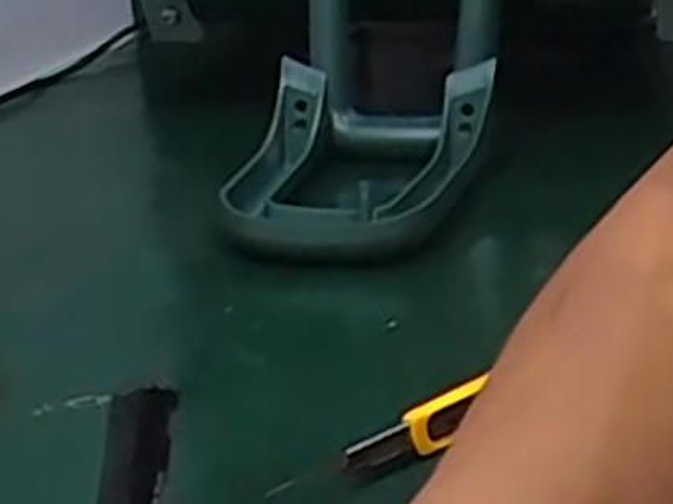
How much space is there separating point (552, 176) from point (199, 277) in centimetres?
45.2

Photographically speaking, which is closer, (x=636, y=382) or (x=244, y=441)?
(x=636, y=382)

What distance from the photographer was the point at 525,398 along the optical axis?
11.14 inches

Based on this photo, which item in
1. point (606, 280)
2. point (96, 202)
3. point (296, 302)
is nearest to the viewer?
point (606, 280)

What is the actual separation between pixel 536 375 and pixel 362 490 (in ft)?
0.292

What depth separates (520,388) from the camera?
0.287 meters

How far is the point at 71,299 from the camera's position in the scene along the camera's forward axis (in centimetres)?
50.3

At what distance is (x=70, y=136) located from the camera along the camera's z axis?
80.1 cm

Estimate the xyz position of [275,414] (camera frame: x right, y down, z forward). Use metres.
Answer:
(-0.022, 0.058, 0.396)

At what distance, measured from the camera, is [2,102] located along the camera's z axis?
83.6cm

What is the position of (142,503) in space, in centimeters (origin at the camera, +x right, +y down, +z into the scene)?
(-3.1, 4.0, 17.6)

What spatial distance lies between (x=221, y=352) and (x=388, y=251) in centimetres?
10.8

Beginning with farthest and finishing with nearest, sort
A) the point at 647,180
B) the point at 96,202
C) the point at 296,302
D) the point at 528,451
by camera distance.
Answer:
the point at 96,202 > the point at 296,302 > the point at 647,180 > the point at 528,451

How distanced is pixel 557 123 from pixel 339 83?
27.2 cm

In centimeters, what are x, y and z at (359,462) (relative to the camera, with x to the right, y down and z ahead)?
(0.7, 6.8, 35.3)

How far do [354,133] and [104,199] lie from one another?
0.569 ft

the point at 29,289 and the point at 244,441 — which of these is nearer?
the point at 244,441

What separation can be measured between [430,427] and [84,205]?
38.8cm

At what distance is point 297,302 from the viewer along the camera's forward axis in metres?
0.497

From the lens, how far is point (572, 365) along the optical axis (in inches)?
11.36

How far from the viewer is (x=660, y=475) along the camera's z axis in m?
0.279

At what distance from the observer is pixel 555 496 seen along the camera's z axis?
0.841 feet

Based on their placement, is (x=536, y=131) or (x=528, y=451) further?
(x=536, y=131)
